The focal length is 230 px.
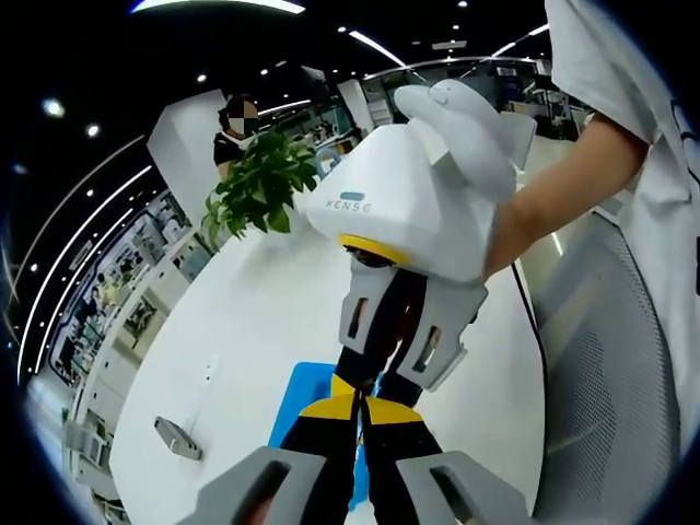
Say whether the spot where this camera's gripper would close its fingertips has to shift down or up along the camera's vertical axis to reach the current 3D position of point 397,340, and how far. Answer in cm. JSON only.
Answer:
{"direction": "up", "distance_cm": 2.0}

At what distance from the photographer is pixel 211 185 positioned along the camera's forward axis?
2246 millimetres

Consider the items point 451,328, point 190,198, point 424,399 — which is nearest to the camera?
point 451,328

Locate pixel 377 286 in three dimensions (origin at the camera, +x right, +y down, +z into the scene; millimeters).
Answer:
(9, 2, 133)

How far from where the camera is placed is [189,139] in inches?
68.16

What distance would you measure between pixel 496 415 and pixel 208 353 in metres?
0.584

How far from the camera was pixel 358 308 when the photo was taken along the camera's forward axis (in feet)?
0.468

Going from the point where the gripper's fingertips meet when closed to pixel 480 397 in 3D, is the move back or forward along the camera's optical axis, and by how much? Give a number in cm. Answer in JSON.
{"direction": "forward", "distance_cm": 10.4}

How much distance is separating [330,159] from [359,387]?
0.701 m

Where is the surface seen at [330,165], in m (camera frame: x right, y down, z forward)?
(-0.092, -0.342, 0.614)

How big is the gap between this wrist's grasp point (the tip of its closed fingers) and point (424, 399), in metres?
0.170

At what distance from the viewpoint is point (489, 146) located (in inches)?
2.09

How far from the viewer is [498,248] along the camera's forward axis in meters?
0.120

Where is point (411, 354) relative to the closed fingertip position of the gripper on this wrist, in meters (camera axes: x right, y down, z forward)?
(0.024, -0.019, 0.004)

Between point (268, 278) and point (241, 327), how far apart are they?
0.518ft

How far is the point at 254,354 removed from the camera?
15.70 inches

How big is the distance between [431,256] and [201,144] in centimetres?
311.3

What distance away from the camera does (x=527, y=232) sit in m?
0.122

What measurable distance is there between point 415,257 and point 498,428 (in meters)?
0.241

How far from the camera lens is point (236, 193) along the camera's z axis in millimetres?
495

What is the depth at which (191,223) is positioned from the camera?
8.289ft

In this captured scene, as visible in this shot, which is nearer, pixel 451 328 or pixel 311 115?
pixel 451 328

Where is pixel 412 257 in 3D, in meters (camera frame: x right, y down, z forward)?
(0.017, -0.008, 0.076)

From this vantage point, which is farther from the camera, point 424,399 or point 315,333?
point 315,333

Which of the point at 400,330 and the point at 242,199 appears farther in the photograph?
the point at 242,199

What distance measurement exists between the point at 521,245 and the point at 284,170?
1.763 feet

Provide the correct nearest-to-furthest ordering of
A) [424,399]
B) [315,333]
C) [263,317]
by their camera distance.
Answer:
[424,399] < [315,333] < [263,317]
